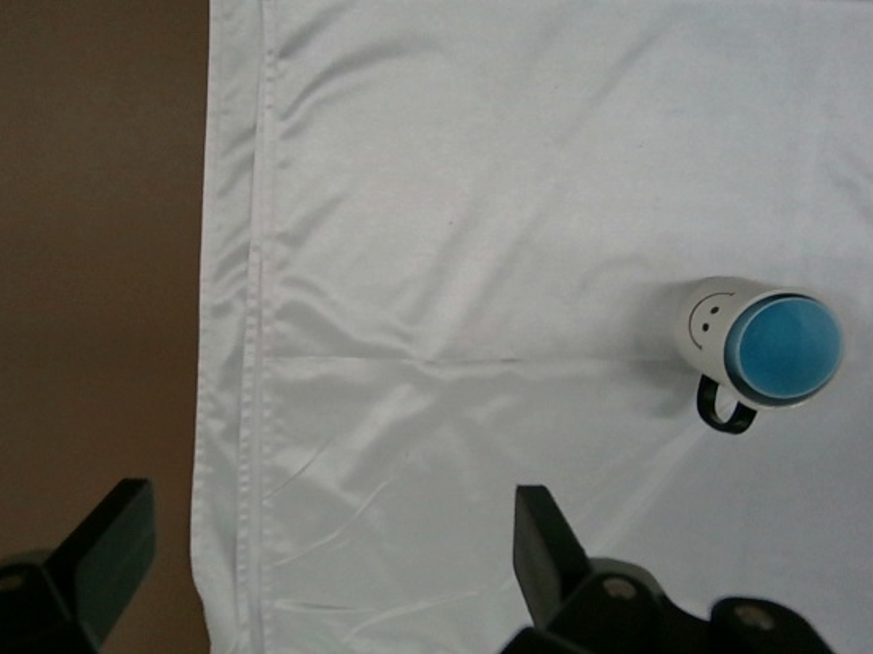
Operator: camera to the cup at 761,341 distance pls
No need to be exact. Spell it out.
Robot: four hundred forty-six millimetres
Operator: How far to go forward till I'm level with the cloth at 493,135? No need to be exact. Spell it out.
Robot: three hundred sixty-four millimetres
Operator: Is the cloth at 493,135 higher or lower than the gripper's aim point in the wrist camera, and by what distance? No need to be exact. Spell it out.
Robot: up one hundred fifty-three millimetres
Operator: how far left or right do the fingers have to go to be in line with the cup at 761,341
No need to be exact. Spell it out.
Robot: right two hundred ninety-three millimetres
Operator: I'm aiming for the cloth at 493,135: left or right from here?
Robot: right
